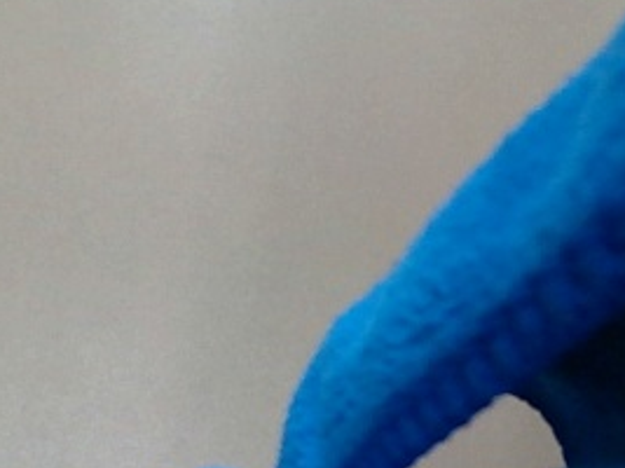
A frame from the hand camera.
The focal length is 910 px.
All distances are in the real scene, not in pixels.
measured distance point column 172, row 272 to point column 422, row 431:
14.1 in.
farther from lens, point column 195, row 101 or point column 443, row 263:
Point column 195, row 101.
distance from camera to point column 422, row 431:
3.7 in.
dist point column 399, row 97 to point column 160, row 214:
6.4 in.
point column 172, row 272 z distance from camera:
17.5 in.
